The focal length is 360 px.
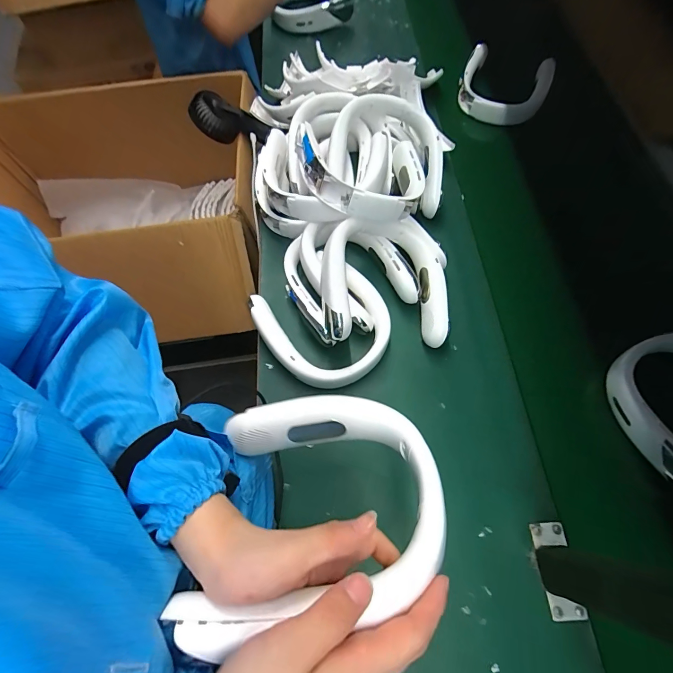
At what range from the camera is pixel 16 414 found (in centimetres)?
17.6

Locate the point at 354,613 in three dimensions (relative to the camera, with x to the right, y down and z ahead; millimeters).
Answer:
(9, 147, 190)

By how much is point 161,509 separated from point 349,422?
0.175 meters

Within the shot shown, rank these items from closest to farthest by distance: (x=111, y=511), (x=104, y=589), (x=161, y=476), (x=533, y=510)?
(x=104, y=589) → (x=111, y=511) → (x=161, y=476) → (x=533, y=510)

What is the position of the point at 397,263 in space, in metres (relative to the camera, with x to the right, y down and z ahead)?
(0.097, -0.116, 0.571)

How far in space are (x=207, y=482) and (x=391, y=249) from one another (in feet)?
1.501

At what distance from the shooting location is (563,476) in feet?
1.941

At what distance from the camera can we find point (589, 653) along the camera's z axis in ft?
1.329

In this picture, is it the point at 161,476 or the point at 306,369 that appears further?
the point at 306,369

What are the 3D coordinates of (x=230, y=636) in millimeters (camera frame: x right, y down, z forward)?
(-59, 169, 201)

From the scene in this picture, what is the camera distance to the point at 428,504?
0.259 metres

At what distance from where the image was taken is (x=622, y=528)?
508mm

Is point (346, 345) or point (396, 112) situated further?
point (396, 112)

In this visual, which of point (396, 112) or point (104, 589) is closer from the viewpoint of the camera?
point (104, 589)

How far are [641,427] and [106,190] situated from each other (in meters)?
1.289

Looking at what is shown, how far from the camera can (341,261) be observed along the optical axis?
1.729 ft

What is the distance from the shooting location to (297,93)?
28.49 inches

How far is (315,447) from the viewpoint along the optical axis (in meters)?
0.499

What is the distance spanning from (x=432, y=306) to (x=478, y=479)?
9.81 inches

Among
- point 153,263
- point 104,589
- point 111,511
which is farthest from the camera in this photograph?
point 153,263

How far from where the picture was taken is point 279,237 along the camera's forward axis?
67.5cm

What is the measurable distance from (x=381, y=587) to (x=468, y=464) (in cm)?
31.5

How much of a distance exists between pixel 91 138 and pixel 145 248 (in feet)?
1.959
